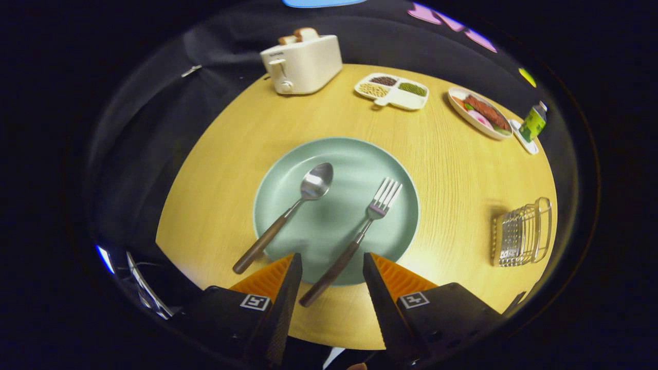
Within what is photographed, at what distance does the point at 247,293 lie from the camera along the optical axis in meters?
0.074

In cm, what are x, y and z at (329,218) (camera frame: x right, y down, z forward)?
(-0.4, 3.9, 21.0)

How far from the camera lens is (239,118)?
13.97 inches

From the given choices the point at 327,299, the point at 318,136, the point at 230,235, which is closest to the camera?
the point at 327,299

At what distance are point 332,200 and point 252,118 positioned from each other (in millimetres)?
316

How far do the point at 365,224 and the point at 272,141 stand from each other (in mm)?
237

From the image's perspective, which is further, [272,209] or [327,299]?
[272,209]

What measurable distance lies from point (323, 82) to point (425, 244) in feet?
1.439

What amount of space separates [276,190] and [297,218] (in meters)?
0.056

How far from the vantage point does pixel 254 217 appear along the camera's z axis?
199mm

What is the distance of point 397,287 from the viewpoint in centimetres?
8.3

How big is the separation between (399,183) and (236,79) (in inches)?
35.85

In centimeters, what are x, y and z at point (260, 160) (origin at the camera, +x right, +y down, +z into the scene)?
(-12.8, -6.5, 27.6)

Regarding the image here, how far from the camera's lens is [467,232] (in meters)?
0.173

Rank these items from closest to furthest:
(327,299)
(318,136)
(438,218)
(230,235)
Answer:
(327,299) → (438,218) → (230,235) → (318,136)

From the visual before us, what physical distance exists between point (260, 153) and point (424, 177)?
28.0 centimetres

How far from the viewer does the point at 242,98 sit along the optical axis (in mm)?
416

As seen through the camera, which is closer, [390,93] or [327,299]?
[327,299]

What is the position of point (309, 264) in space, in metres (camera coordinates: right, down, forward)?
(-0.028, 0.100, 0.182)

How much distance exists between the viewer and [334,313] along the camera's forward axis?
158mm

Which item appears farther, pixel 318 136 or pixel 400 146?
pixel 318 136

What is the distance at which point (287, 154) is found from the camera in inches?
9.13

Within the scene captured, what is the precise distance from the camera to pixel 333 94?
0.338 m
